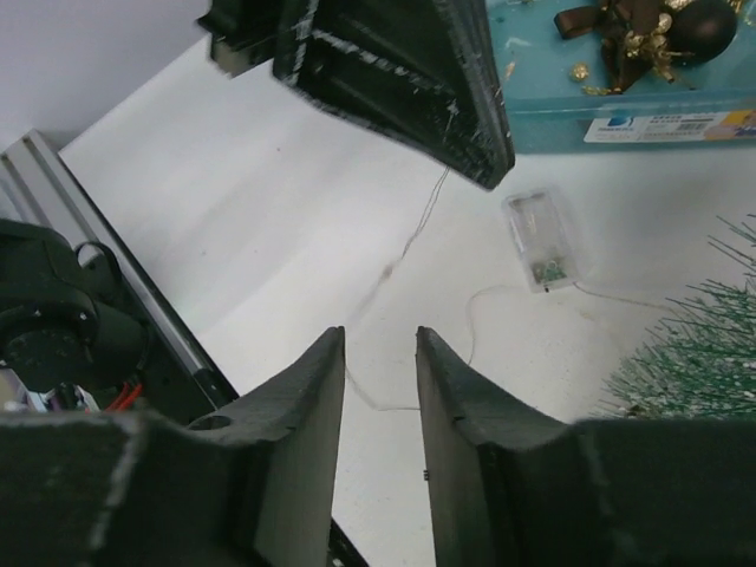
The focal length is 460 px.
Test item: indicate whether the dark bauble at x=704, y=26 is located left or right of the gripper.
right

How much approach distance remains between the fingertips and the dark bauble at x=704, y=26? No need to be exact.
0.29 m

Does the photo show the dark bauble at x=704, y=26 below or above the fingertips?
above

